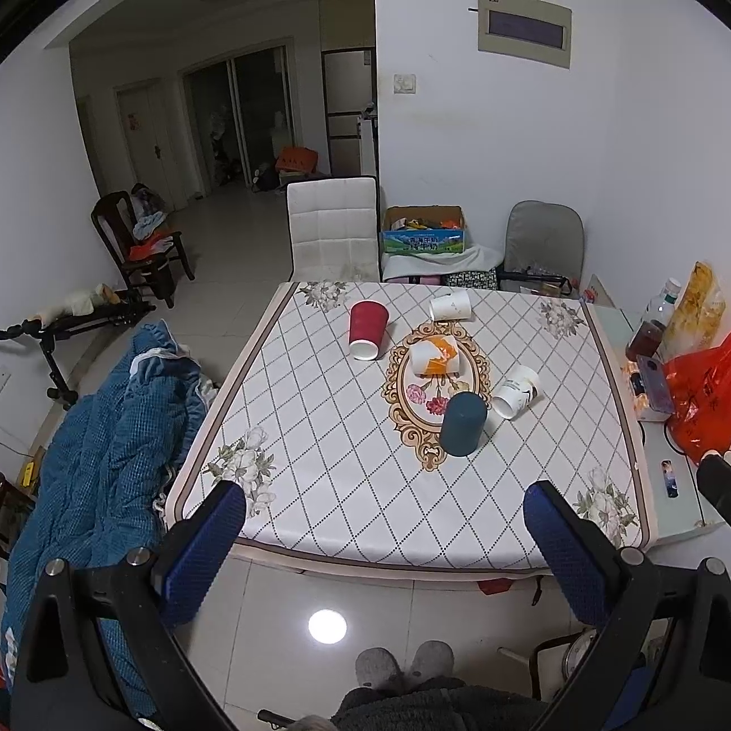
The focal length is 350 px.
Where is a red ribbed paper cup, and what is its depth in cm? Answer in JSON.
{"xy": [369, 318], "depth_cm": 72.9}
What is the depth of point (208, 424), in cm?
64.2
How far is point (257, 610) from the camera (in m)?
0.98
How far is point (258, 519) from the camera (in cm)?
51.4
